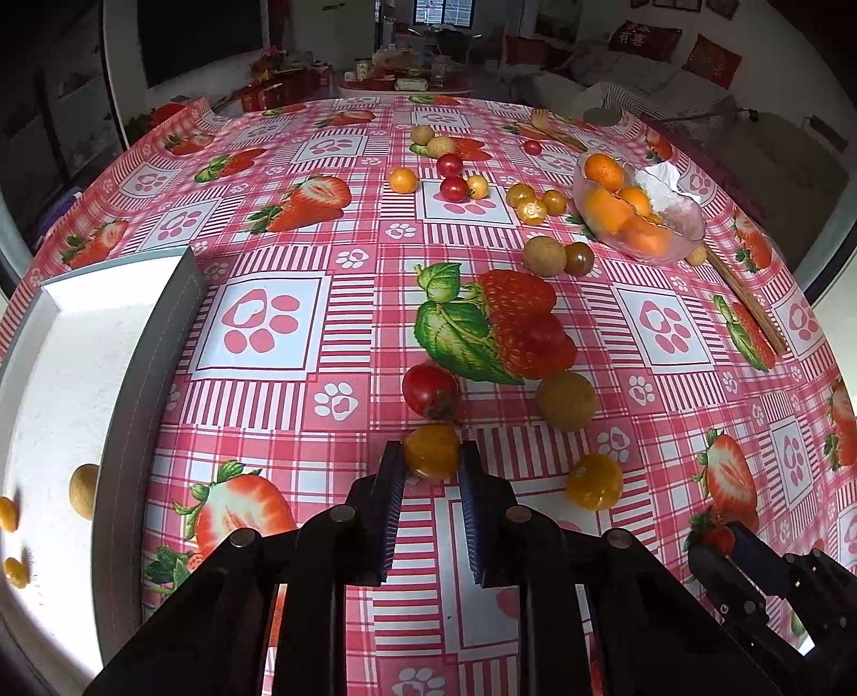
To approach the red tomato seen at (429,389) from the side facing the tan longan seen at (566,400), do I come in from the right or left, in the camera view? right
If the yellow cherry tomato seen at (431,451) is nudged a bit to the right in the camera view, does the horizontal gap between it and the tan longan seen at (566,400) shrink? yes
